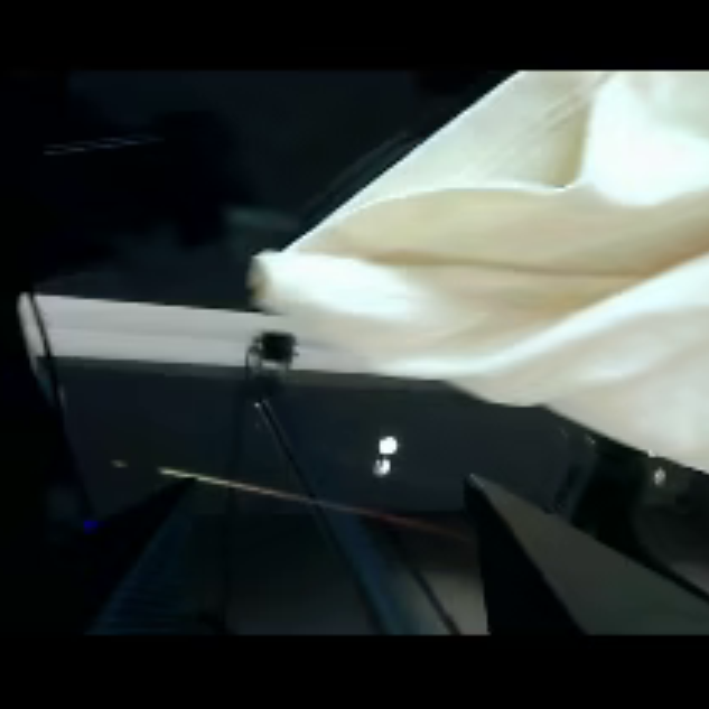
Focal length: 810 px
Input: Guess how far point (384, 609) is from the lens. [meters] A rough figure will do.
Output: approx. 0.31 m
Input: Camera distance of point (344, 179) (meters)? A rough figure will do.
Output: approx. 0.23 m
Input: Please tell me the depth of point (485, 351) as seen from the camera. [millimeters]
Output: approx. 244 mm
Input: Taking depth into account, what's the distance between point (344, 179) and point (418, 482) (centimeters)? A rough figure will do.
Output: approx. 11 cm
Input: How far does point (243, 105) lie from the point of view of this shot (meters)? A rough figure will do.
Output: approx. 0.21 m
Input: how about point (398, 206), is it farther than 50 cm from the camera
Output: no
